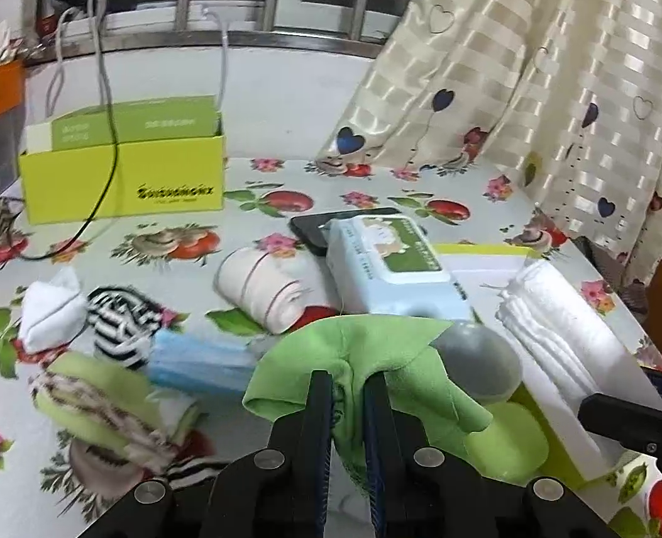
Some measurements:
> what depth is point (x=516, y=75) at
I'd say 559 millimeters.
> Guess how far point (x=483, y=22) is from the lens.
It's roughly 470 millimeters from the lens.
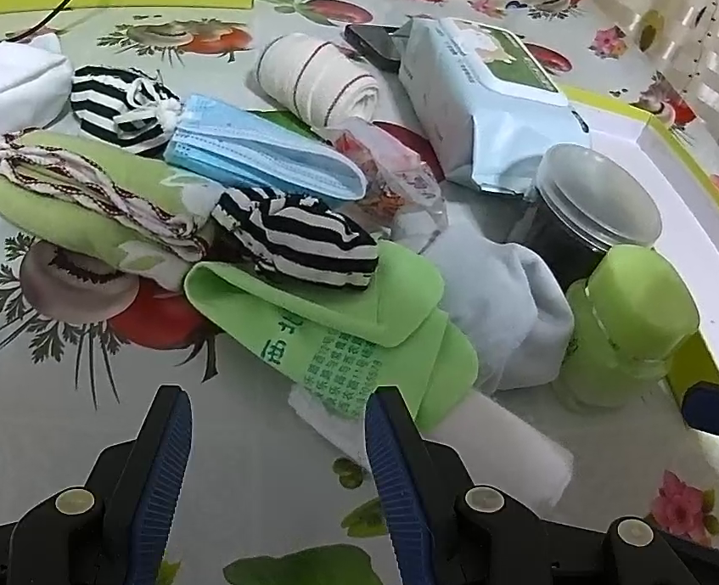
> what depth is point (x=575, y=501) at
I'd say 189 millimeters.
> Guess how far point (x=418, y=518) is from the lens.
It's roughly 81 millimeters from the lens.
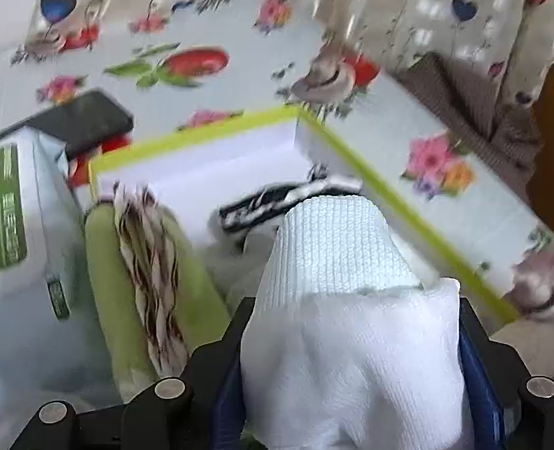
> what depth is point (x=364, y=356) at
I'd say 79 millimeters.
> Guess how far point (x=427, y=184) is from the lens.
It's roughly 277 millimeters from the lens.
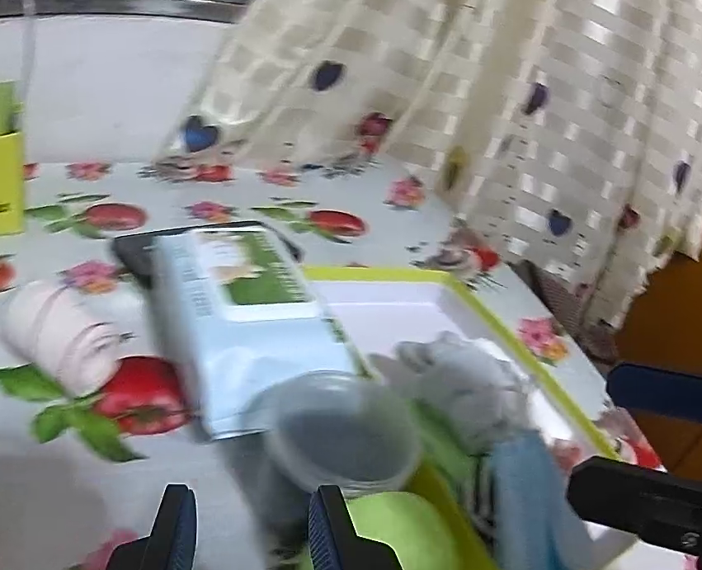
> what depth is point (x=49, y=479) at
I'd say 200 millimeters.
> Guess how far point (x=420, y=381) is from the lens.
It's roughly 308 millimeters from the lens.
